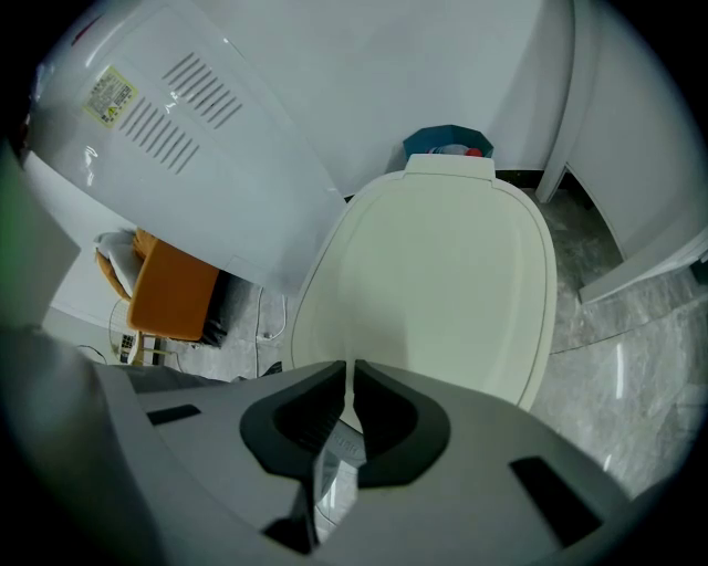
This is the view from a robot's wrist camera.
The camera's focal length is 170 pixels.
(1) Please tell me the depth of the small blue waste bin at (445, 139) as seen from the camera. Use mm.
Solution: 351 millimetres
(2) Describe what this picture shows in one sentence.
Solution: A wide-angle view past a gripper shows a large pale cream rounded surface, with a white panel with vent slots, an orange-brown piece of furniture and a grey marbled floor around it.
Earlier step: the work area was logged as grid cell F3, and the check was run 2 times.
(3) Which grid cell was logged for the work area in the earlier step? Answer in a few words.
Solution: Grid cell F3
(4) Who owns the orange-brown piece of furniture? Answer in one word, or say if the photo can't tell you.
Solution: Unknown
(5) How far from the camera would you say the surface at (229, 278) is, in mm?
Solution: 928 millimetres
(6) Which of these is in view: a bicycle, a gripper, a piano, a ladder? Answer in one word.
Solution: Gripper
